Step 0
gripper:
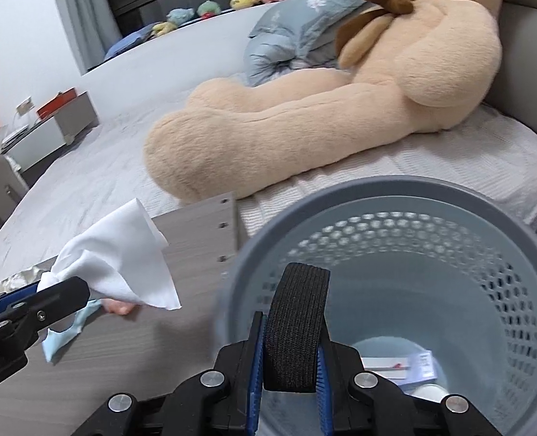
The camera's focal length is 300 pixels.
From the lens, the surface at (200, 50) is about 149.5 centimeters away.
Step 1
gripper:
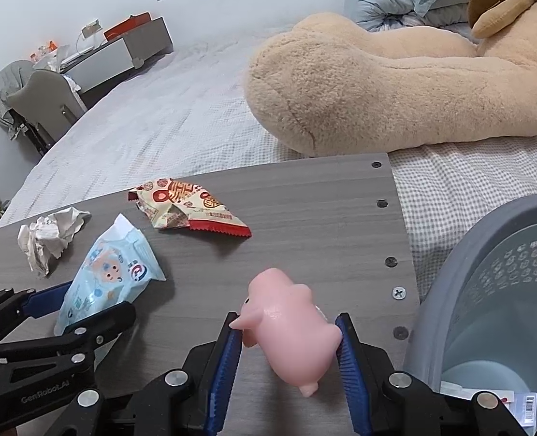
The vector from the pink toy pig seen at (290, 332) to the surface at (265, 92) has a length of 29.1 centimeters.
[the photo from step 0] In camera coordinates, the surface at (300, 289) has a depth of 11.0 centimeters.
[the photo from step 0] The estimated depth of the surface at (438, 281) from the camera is 28.5 centimeters.
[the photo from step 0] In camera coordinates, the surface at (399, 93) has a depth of 50.3 centimeters.
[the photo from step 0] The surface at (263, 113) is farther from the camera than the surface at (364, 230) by 22.4 centimeters.
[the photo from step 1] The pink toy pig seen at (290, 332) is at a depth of 9.8 centimeters.
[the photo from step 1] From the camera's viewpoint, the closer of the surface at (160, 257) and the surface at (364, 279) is the surface at (364, 279).
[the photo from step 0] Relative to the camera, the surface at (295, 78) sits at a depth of 72.9 centimeters.
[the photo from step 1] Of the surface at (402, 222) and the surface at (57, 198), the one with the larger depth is the surface at (57, 198).
